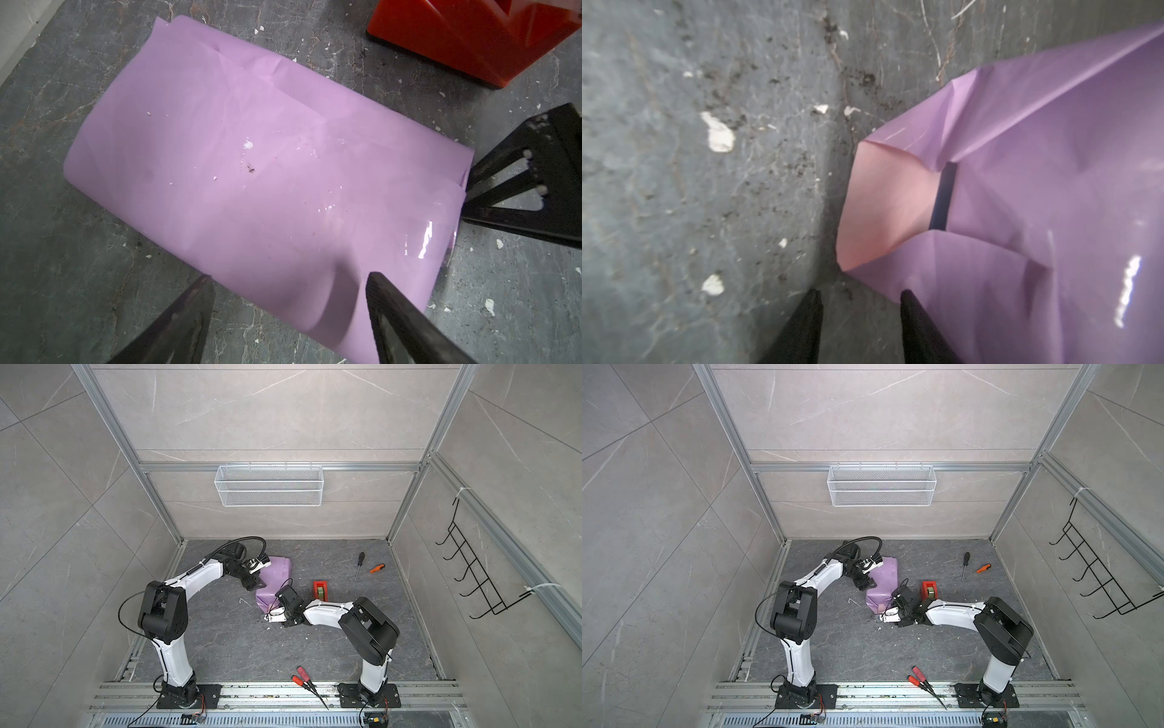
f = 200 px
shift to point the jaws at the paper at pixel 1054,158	6.6 cm to the right, 6.4 cm up
